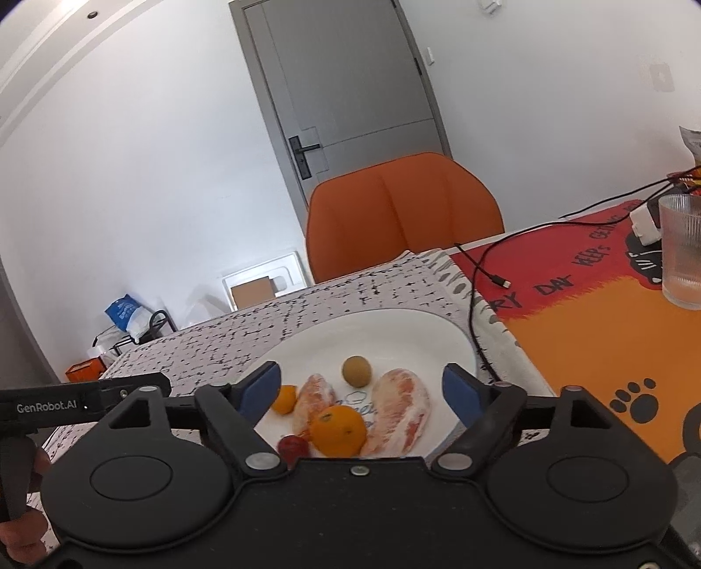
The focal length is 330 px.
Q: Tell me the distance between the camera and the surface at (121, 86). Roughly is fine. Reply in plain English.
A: 50 inches from the camera.
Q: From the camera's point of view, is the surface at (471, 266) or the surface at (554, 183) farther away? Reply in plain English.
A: That's the surface at (554, 183).
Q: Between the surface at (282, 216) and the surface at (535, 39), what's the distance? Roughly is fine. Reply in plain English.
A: 57 inches
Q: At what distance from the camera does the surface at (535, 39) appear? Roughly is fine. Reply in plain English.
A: 23 inches, roughly.
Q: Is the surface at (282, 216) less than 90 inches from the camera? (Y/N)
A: Y
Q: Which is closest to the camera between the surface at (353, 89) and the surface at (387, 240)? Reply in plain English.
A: Closer: the surface at (387, 240)
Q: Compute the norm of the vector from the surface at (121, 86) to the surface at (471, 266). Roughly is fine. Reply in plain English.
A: Looks like 85 inches.
